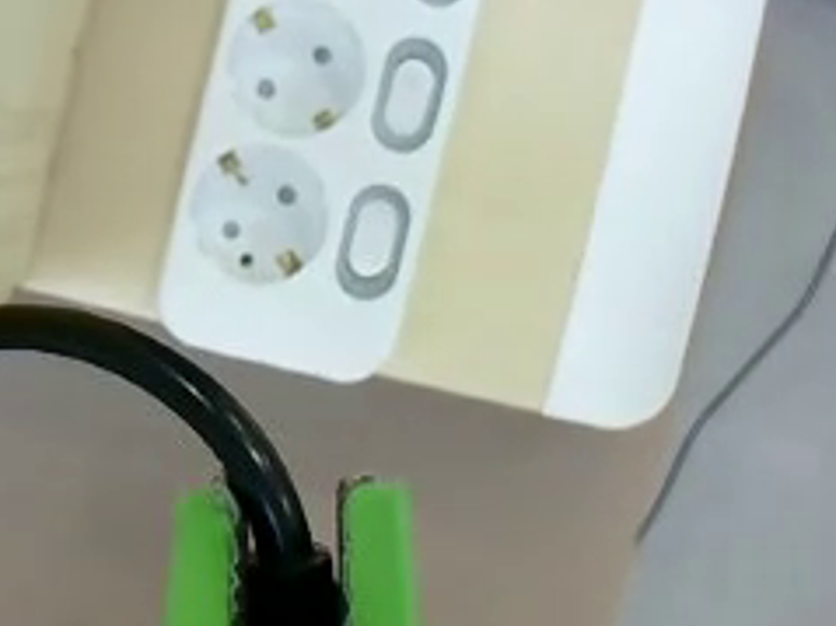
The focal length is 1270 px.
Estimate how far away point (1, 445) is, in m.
0.446
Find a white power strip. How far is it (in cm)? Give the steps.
Location: (341, 57)
Opposite edges: (223, 25), (458, 81)
Size in the image = √((458 − 223)² + (81 − 25)²) = 242 px
Real size ≈ 6.7 cm
Distance from the camera = focal length × real size / size in the image = 1270 × 6.7 / 242 = 35.2 cm
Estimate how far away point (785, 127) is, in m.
1.363
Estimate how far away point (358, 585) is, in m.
0.123
